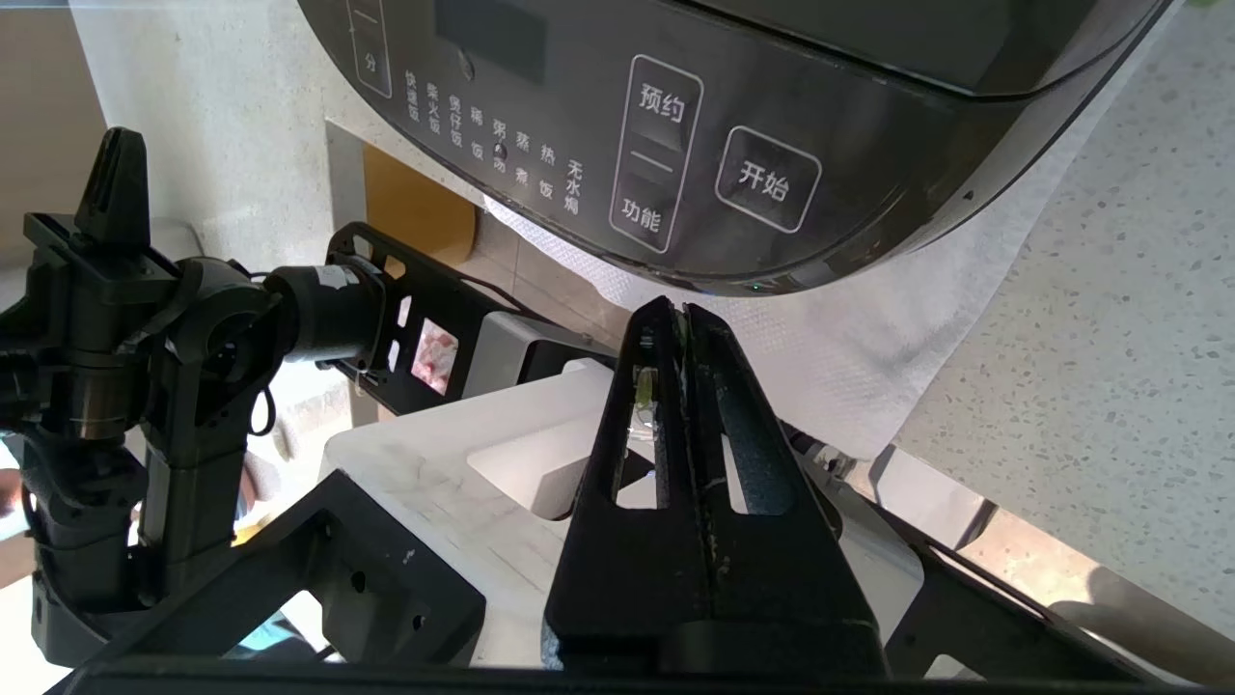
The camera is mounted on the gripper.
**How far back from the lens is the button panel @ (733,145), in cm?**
Depth: 13.8 centimetres.

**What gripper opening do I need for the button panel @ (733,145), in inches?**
0.9 inches or so.

